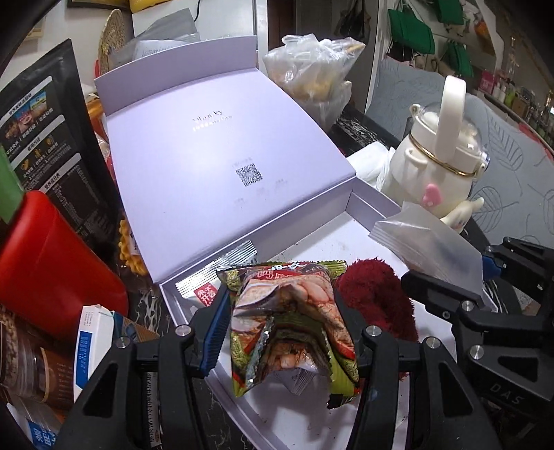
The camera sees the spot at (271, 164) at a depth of 191 millimeters.
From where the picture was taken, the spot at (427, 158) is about 144 millimeters away.
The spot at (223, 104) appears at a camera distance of 203 millimeters.
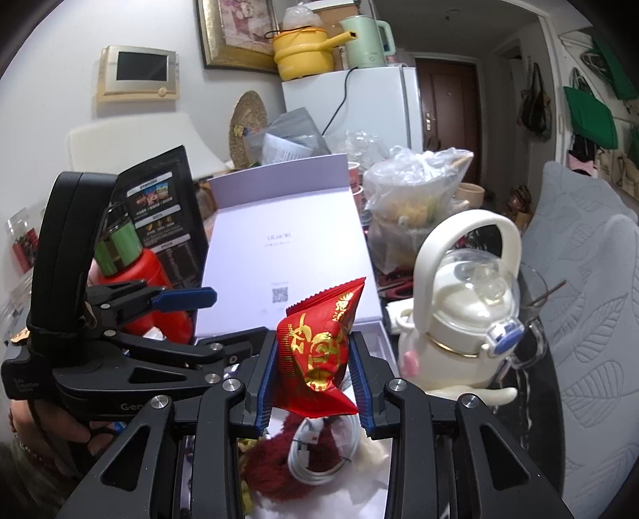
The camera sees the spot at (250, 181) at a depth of 358 millimeters.
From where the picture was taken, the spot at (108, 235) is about 214 millimeters away.
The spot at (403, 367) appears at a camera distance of 176 millimeters.
